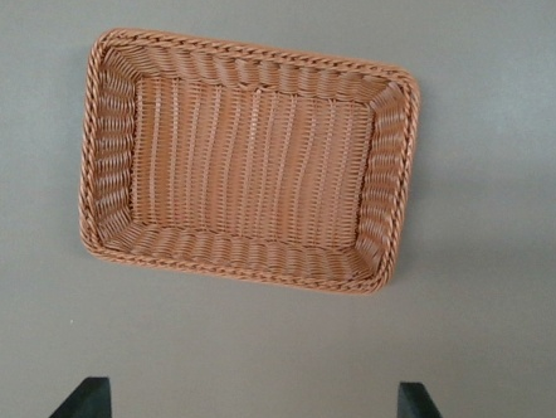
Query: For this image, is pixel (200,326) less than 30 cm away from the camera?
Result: no
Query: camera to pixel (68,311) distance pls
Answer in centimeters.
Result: Roughly 60.8 cm from the viewpoint.
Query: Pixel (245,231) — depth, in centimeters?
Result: It's roughly 58.8 cm from the lens.
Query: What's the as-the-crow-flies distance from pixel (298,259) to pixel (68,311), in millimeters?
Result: It comes to 297 mm.
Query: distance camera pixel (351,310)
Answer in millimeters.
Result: The depth is 599 mm.
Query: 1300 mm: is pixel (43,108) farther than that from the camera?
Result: no
